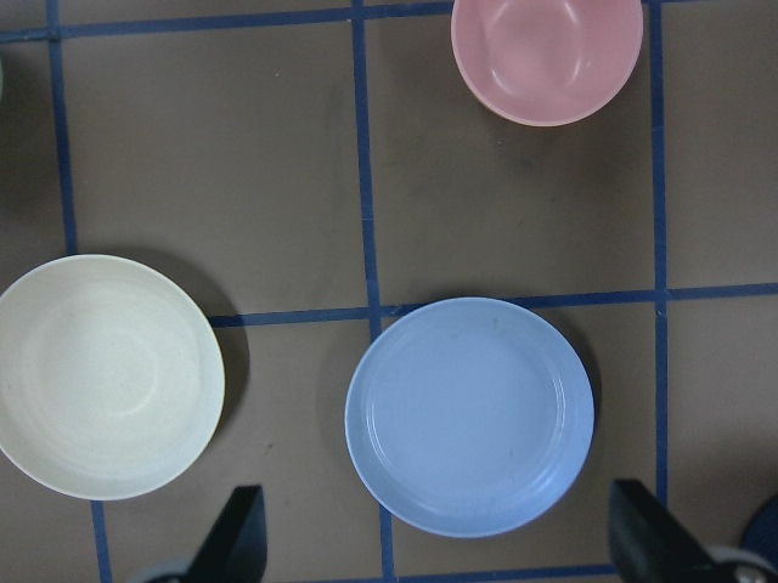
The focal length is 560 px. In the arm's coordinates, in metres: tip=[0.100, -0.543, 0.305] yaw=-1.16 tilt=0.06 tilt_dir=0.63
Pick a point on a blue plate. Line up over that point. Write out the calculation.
Blue plate: pixel (471, 407)
Where the gripper would land: (412, 348)
Gap right in the picture: about 0.049 m
Gap up in the picture: about -0.052 m
Picture right, in the arm's axes = (cos(yaw), sin(yaw)) = (cos(-1.16), sin(-1.16)) = (0.399, -0.917)
Picture up, in the arm's axes = (-sin(yaw), cos(yaw)) = (0.917, 0.399)
Move = gap right * picture right + gap up * picture up = 0.049 * (0.399, -0.917) + (-0.052) * (0.917, 0.399) = (-0.028, -0.066) m
Goal = tip + move = (0.100, -0.543) + (-0.028, -0.066) = (0.072, -0.609) m
Length of the move = sqrt((-0.028)^2 + (-0.066)^2) = 0.072 m
Lined up to begin with (within 0.02 m)? 0.072 >= 0.02, so no
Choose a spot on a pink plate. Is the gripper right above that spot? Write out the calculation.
Pink plate: pixel (541, 61)
Where the gripper would land: (412, 348)
Gap right in the picture: about 0.106 m
Gap up in the picture: about 0.231 m
Picture right, in the arm's axes = (cos(yaw), sin(yaw)) = (cos(-1.16), sin(-1.16)) = (0.399, -0.917)
Picture up, in the arm's axes = (-sin(yaw), cos(yaw)) = (0.917, 0.399)
Move = gap right * picture right + gap up * picture up = 0.106 * (0.399, -0.917) + 0.231 * (0.917, 0.399) = (0.254, -0.005) m
Goal = tip + move = (0.100, -0.543) + (0.254, -0.005) = (0.354, -0.548) m
Length of the move = sqrt(0.254^2 + (-0.005)^2) = 0.254 m
Lined up (within 0.02 m)? 0.254 >= 0.02, so no
